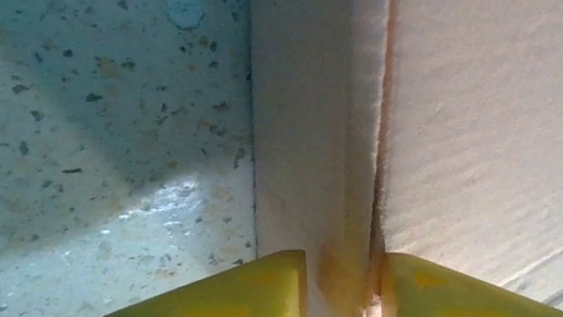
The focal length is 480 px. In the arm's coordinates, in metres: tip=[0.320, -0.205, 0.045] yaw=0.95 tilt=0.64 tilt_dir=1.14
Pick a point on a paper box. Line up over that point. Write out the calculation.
Paper box: at (475, 107)
Spot straight below the gripper: (341, 276)
Error right in the picture ≈ 0.034 m
Error up in the picture ≈ 0.028 m
Picture right, in the arm's axes = (cos(yaw), sin(yaw)) = (cos(0.95), sin(0.95)) = (0.582, 0.813)
Picture up, in the arm's axes = (-sin(yaw), cos(yaw)) = (-0.813, 0.582)
Move = error right × picture right + error up × picture up = 0.034 × (0.582, 0.813) + 0.028 × (-0.813, 0.582) = (-0.003, 0.044) m
Target = tip + move = (0.320, -0.205) + (-0.003, 0.044) = (0.317, -0.161) m
Length of the move = √((-0.003)² + 0.044²) = 0.044 m
Lined up before the move (within 0.02 m)? 0.044 ≥ 0.02, so no
